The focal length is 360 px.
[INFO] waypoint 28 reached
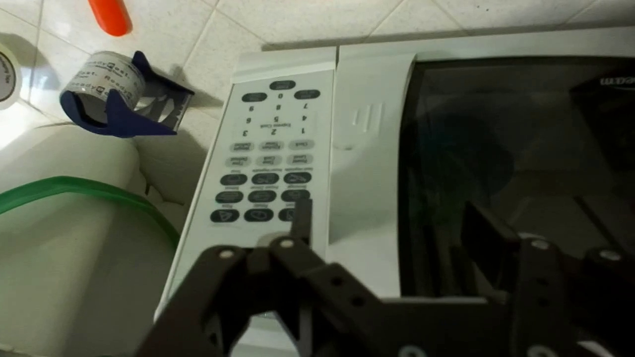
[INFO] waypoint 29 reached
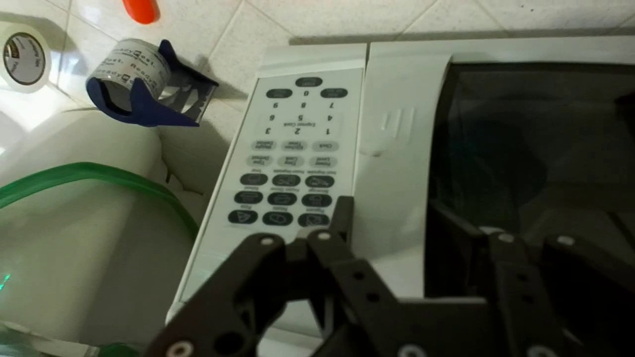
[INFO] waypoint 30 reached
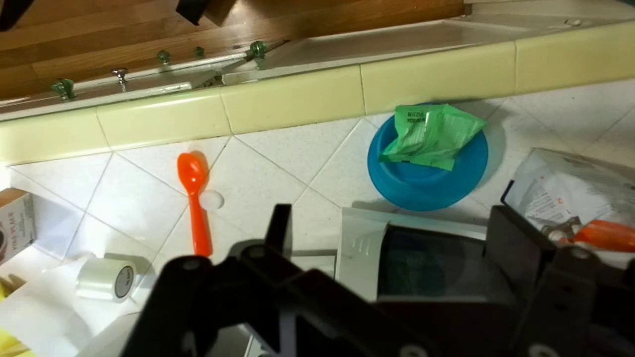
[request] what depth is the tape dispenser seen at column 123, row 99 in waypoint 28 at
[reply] 29.7 cm
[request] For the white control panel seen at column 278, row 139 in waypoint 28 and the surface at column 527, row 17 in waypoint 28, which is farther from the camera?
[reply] the surface at column 527, row 17 in waypoint 28
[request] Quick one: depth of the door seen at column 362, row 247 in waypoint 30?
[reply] 46.2 cm
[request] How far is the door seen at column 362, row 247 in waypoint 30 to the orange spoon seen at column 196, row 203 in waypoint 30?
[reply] 22.0 cm
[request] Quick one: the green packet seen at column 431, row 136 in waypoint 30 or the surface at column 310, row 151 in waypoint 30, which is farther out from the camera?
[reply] the surface at column 310, row 151 in waypoint 30
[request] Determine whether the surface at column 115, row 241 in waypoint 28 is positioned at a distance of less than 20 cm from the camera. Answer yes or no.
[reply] no
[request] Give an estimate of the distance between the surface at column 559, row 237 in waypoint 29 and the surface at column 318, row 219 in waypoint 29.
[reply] 10.2 cm
